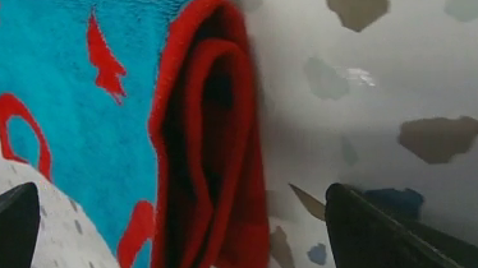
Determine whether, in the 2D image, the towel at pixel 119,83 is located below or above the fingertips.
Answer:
The towel at pixel 119,83 appears above the fingertips in the 2D image.
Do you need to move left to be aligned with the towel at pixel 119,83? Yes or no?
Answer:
Yes
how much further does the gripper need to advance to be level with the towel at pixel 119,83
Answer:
5.9 centimeters in the pointing direction.
